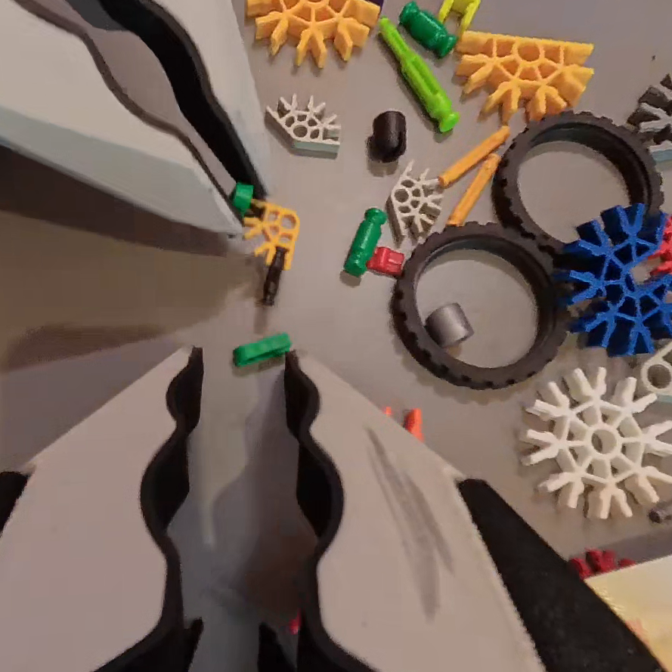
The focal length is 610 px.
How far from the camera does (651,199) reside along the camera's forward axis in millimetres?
186

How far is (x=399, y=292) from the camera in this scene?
164 mm

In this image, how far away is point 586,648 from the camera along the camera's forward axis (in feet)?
0.229

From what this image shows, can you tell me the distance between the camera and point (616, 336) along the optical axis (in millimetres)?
172

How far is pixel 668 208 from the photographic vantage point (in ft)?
0.634

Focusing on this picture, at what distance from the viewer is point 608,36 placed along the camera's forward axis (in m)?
0.209

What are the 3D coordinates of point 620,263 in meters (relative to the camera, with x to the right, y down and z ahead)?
(0.069, -0.016, 0.169)

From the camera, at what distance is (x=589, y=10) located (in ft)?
0.693

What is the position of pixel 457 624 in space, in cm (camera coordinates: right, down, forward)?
(1.4, 3.5, 7.1)

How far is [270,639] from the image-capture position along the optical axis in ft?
0.440

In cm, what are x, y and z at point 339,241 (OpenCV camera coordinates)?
(-0.1, -2.3, 17.2)

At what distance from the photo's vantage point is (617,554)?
157mm
